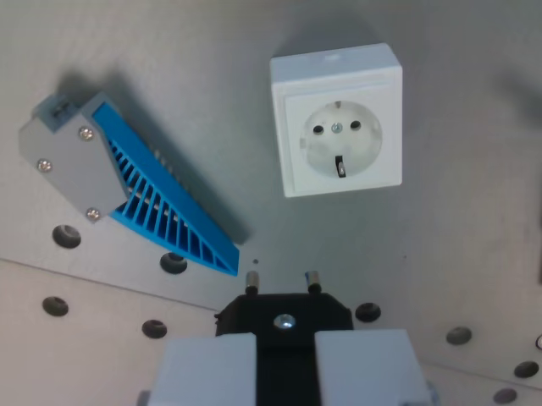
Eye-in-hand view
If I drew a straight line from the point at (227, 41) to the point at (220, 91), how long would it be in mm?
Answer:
About 28 mm.
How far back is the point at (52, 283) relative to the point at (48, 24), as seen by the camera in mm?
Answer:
About 83 mm.
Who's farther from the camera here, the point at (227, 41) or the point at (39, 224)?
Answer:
The point at (39, 224).
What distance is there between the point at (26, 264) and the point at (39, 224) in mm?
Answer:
About 35 mm.
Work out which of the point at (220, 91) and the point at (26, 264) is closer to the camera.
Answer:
The point at (220, 91).
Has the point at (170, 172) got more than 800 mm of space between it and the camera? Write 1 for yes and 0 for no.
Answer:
0
